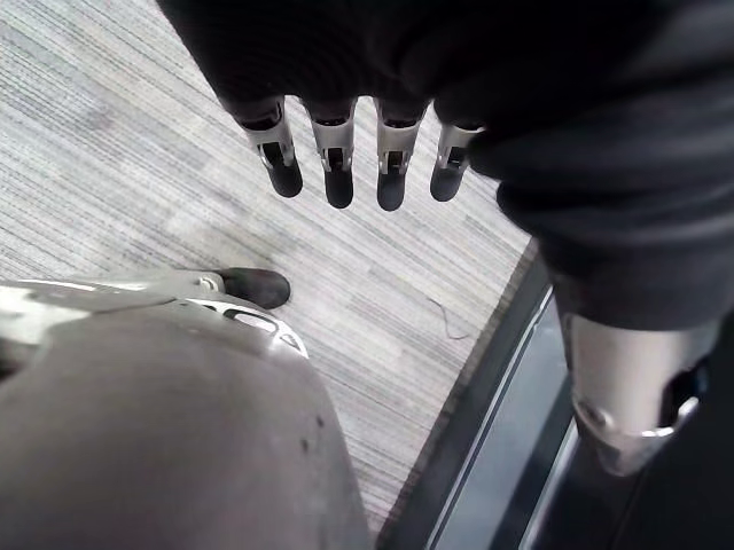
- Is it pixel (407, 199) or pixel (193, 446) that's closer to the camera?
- pixel (193, 446)
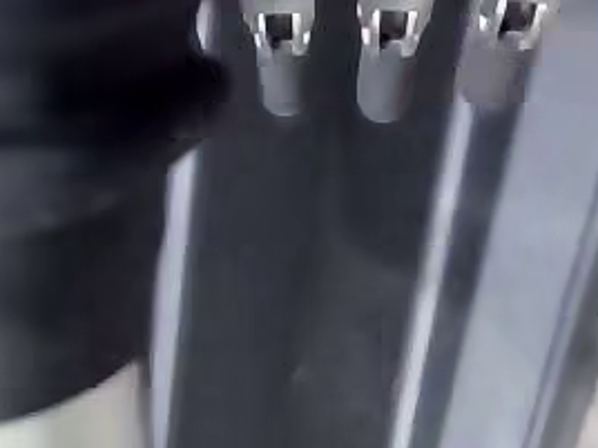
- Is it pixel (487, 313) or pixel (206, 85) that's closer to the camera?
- pixel (206, 85)
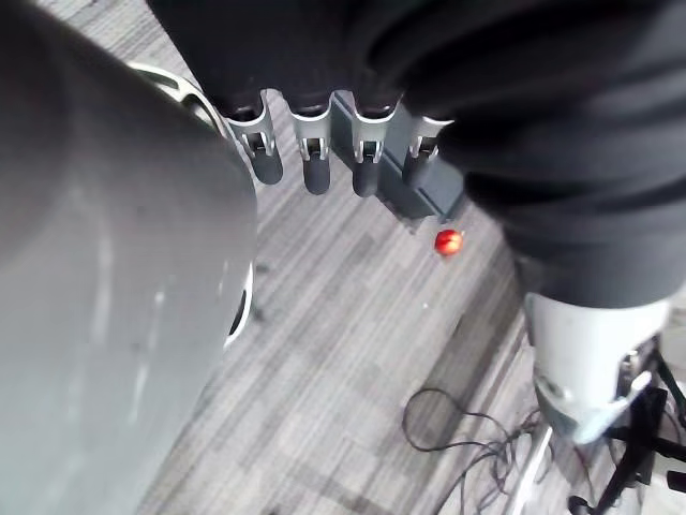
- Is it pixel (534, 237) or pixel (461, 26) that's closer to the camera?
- pixel (461, 26)
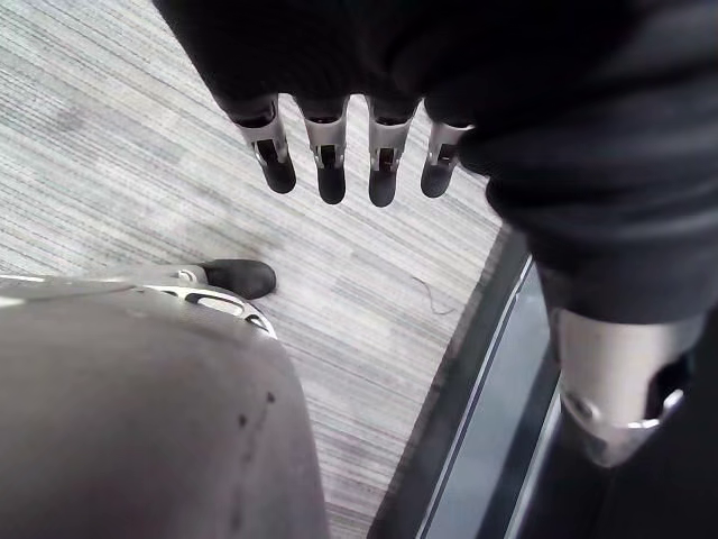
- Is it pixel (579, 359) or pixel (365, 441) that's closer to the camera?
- pixel (579, 359)
